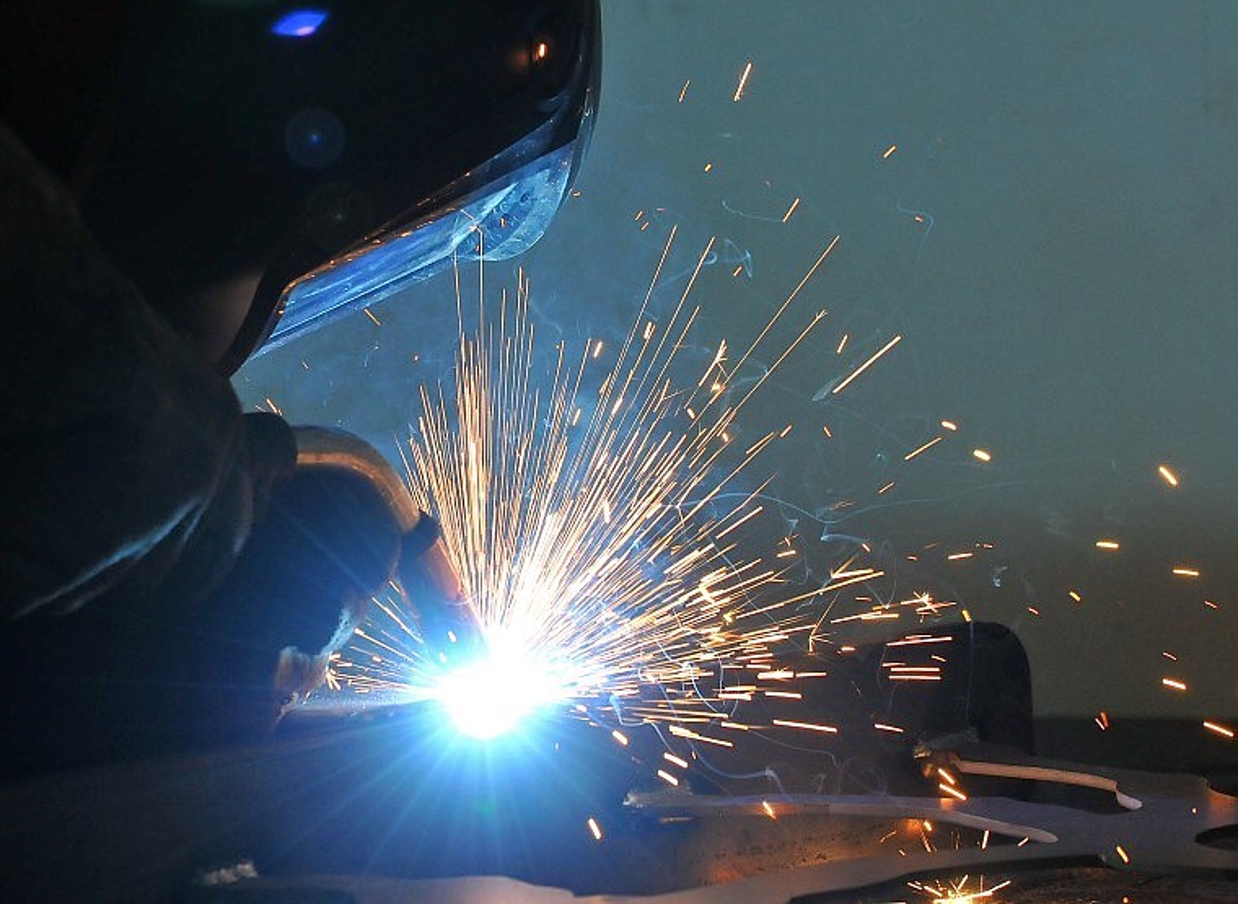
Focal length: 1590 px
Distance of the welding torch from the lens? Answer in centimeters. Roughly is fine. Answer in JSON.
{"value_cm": 82}

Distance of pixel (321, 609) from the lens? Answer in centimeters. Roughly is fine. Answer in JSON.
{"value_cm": 75}

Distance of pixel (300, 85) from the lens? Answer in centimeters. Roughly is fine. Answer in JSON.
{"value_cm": 67}

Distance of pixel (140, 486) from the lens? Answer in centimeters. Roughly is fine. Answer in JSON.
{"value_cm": 59}

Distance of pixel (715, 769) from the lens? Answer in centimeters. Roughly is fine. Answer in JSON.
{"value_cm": 108}

